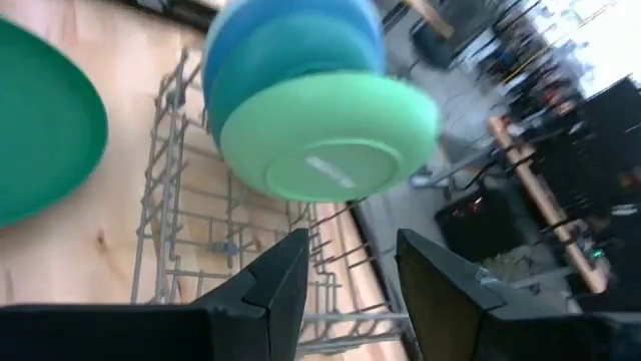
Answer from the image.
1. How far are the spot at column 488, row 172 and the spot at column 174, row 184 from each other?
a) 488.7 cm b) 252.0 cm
b
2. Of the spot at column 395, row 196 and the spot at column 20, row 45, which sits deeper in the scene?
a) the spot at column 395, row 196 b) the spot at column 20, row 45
a
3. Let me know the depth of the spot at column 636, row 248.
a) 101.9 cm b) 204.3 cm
b
